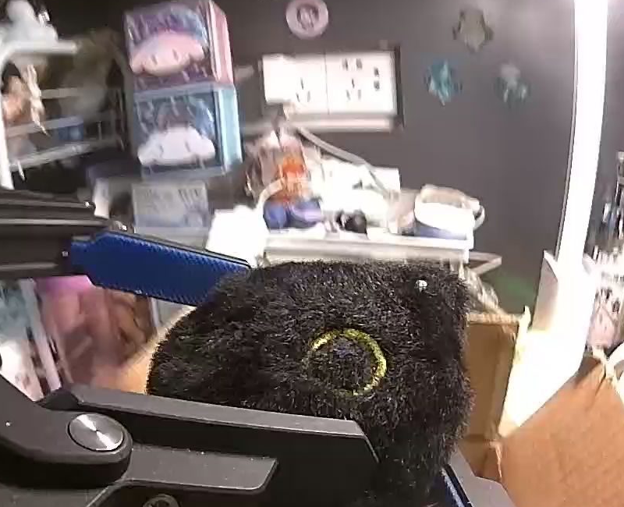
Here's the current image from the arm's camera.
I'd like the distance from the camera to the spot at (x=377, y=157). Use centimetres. Depth: 56.3 centimetres.
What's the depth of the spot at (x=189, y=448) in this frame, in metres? Depth: 0.066 metres.
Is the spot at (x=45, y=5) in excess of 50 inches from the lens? No
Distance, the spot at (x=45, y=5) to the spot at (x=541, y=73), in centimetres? Around 67.9 centimetres.
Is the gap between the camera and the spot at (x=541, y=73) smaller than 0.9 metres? Yes
